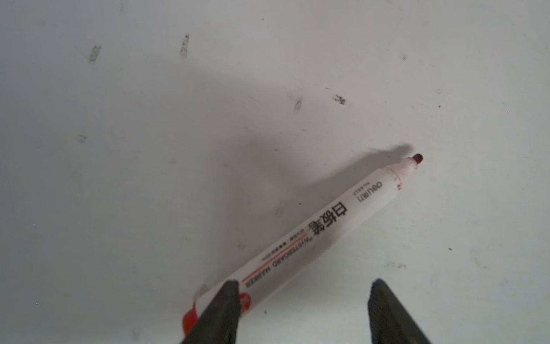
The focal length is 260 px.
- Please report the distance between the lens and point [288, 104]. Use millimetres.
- Looks like 134 mm.
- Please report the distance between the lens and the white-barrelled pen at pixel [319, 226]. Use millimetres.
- Looks like 118 mm.
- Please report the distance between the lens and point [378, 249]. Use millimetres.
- Looks like 133 mm.
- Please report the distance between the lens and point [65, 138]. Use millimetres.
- Looks like 124 mm.
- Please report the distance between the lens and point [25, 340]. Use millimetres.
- Looks like 118 mm.
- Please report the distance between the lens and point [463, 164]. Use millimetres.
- Looks like 141 mm.
